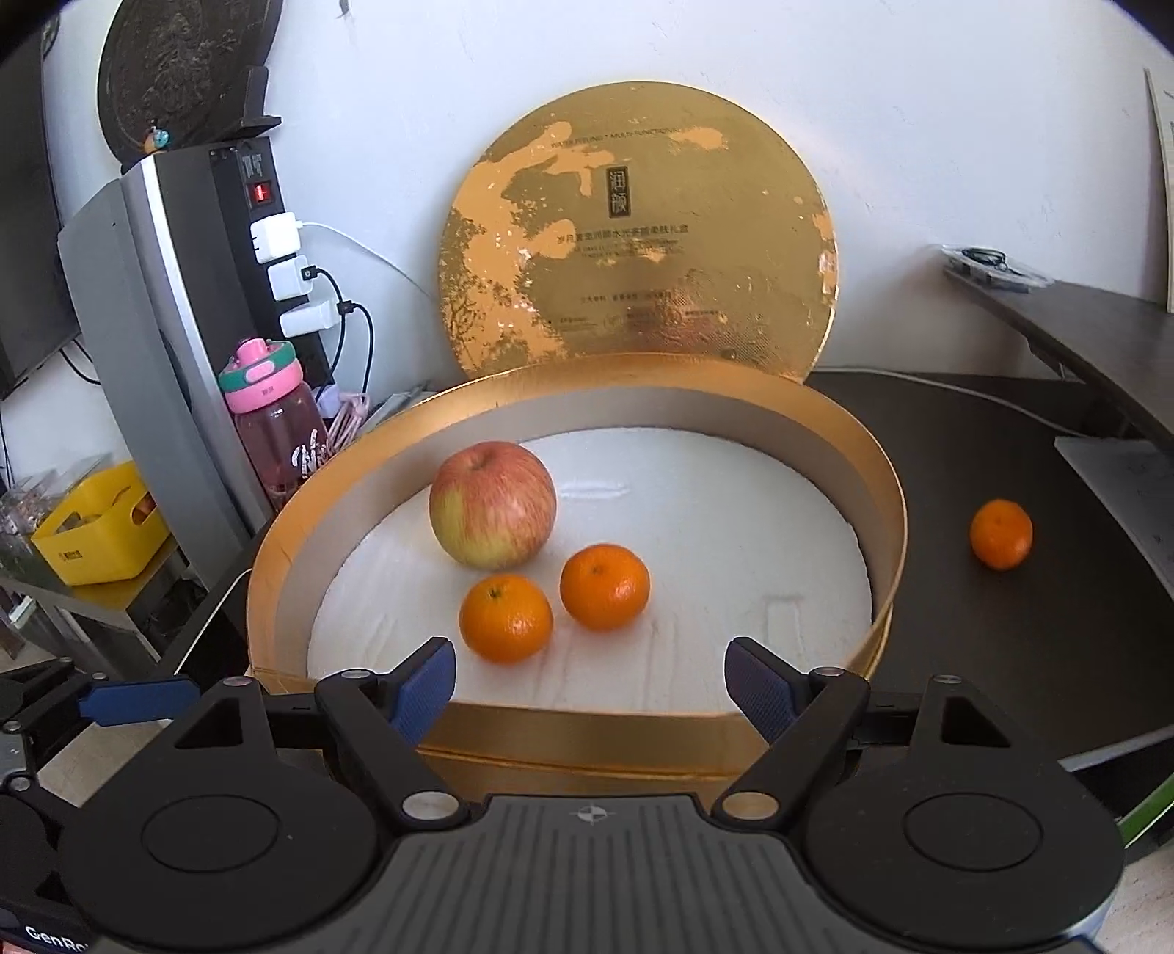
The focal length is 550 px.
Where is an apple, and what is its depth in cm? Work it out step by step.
Location: (491, 498)
Endpoints: (430, 521), (554, 490)
Size in pixels = √((554 − 430)² + (521 − 490)²) = 128 px
Actual size ≈ 7.5 cm
Distance = focal length × actual size ÷ size in pixels = 550 × 7.5 ÷ 128 = 32.2 cm
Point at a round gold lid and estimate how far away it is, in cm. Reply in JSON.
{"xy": [633, 216], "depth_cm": 40.6}
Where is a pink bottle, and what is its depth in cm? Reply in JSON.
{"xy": [266, 395], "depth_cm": 34.9}
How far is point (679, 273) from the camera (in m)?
0.411
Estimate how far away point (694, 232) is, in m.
0.397
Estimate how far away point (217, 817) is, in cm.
4.2
